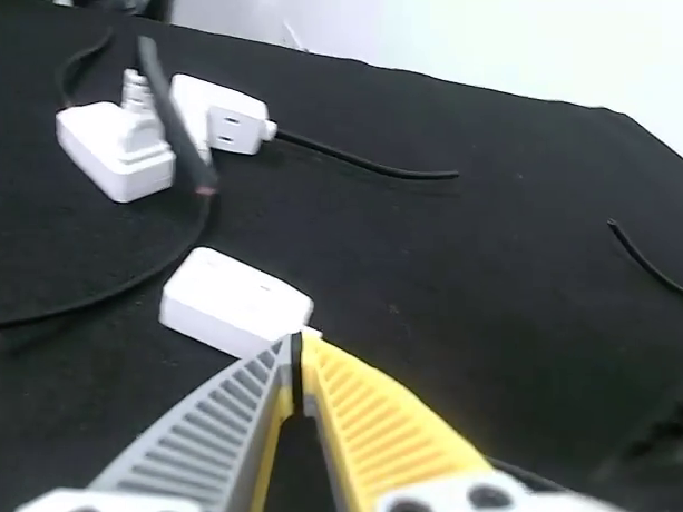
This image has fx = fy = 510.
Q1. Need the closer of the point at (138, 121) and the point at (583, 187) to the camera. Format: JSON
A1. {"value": "point at (138, 121)"}

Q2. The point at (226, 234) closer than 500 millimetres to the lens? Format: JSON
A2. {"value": true}

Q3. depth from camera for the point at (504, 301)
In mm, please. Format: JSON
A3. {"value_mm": 277}

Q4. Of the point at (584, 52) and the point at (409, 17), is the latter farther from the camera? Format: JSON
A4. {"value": true}

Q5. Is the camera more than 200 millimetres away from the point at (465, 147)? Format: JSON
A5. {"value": true}

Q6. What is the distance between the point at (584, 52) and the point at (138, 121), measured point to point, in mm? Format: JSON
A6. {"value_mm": 739}

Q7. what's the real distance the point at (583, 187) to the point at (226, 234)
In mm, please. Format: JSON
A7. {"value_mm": 313}

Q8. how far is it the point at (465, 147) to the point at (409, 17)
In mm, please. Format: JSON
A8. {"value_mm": 821}

